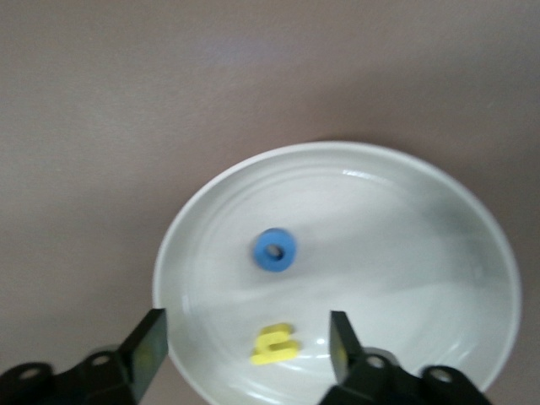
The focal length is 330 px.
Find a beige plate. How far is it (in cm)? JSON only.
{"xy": [405, 253], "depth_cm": 18.4}
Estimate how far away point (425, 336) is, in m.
0.20
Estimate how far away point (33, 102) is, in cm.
19.1
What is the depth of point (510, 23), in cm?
14.9
